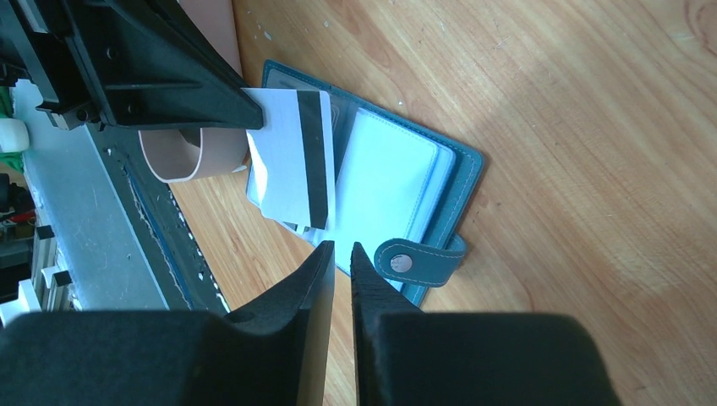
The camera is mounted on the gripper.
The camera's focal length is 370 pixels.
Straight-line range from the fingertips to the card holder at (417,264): 4 centimetres.
